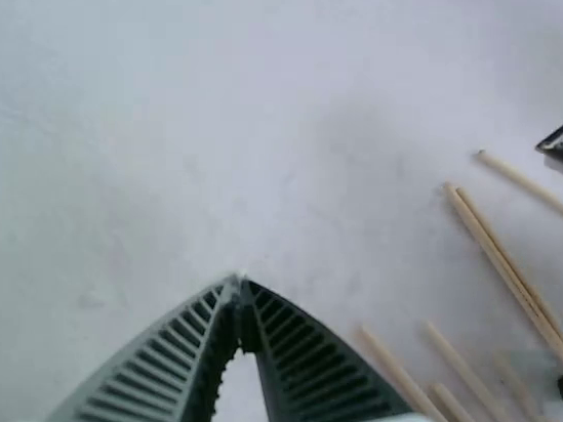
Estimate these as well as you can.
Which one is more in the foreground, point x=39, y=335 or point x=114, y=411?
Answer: point x=114, y=411
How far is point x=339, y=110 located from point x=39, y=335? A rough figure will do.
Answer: about 16 centimeters
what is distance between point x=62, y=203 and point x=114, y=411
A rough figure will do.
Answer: about 13 centimeters
